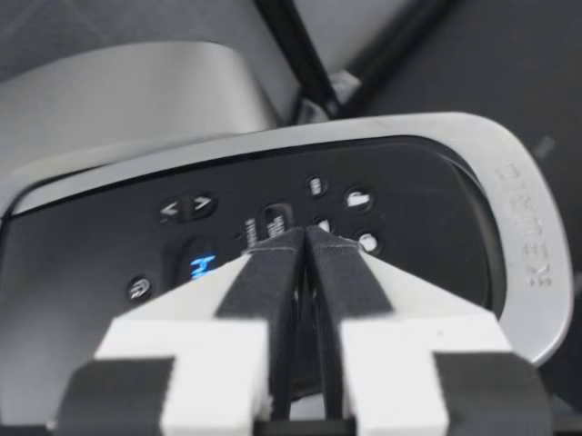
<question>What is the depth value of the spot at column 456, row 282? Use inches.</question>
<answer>The spot at column 456, row 282 lies at roughly 7 in from the camera.</answer>
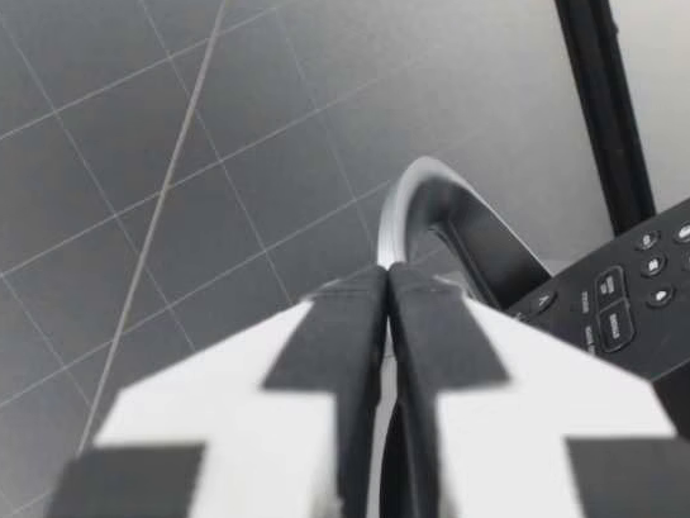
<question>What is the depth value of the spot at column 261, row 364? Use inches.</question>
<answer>The spot at column 261, row 364 lies at roughly 3 in from the camera.</answer>
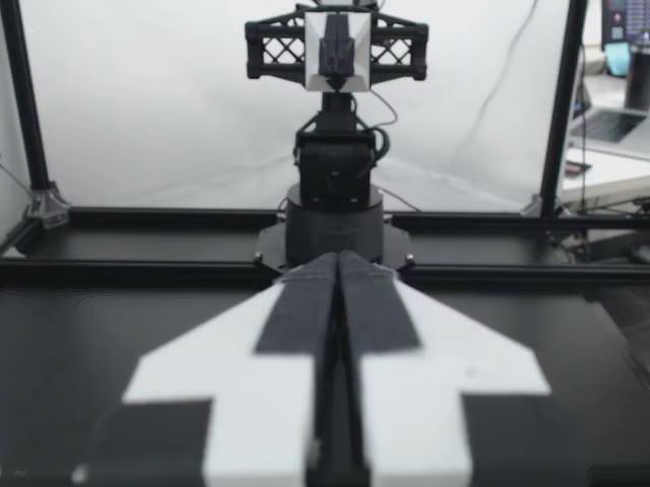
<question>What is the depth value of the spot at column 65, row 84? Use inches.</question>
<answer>The spot at column 65, row 84 lies at roughly 34 in from the camera.</answer>
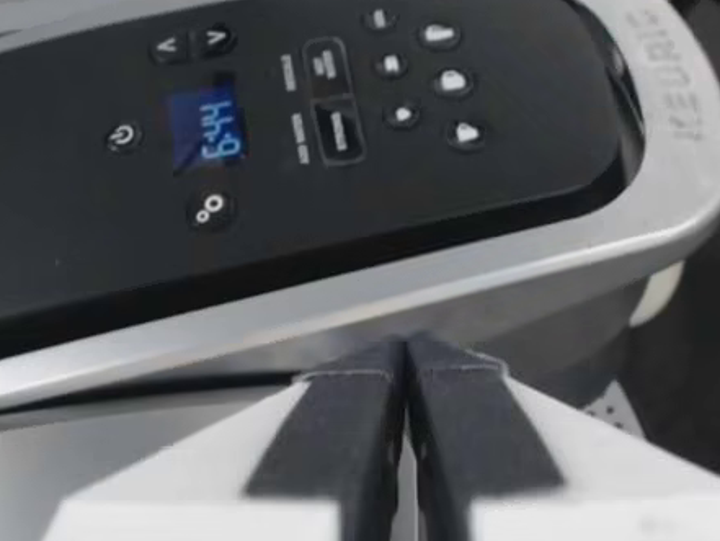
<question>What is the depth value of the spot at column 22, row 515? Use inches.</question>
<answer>The spot at column 22, row 515 lies at roughly 8 in from the camera.</answer>
